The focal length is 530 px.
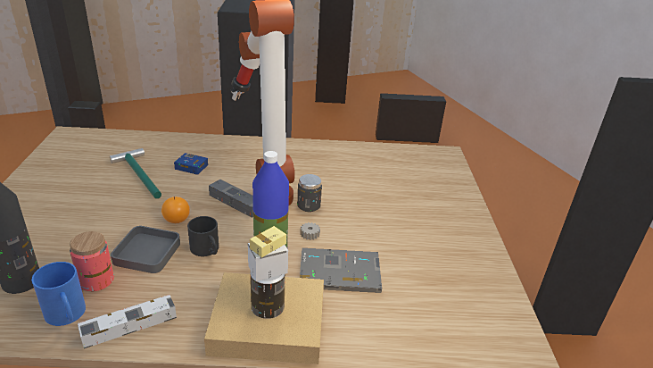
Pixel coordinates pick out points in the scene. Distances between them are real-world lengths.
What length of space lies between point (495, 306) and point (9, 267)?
3.755 feet

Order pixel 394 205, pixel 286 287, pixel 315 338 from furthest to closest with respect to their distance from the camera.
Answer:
pixel 394 205 > pixel 286 287 > pixel 315 338

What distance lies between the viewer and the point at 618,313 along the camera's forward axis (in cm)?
250.2

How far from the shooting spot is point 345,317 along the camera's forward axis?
4.051ft

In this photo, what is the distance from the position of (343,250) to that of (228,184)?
437 mm

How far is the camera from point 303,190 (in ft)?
5.072

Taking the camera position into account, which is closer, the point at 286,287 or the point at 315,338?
the point at 315,338

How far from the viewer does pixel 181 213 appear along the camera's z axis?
1.466m

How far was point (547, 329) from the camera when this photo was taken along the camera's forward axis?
2343 mm

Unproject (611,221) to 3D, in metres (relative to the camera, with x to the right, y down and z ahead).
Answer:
(1.081, 0.141, 2.032)

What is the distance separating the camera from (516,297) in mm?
1327

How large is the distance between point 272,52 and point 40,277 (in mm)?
770

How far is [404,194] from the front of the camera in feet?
5.587

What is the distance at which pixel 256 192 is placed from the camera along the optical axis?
49.51 inches

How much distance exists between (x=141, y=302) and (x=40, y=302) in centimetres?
21.1

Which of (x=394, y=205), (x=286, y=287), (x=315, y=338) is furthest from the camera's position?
(x=394, y=205)

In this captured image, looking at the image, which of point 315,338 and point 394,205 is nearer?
point 315,338

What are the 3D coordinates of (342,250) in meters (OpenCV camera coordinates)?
(0.041, 0.178, 1.419)

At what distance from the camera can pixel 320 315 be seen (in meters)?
1.162

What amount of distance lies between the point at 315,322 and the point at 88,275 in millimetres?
541

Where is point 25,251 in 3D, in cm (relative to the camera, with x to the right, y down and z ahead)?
(-69.2, 15.5, 120.3)

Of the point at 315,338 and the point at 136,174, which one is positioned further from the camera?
the point at 136,174

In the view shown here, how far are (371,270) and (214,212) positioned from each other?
508 millimetres
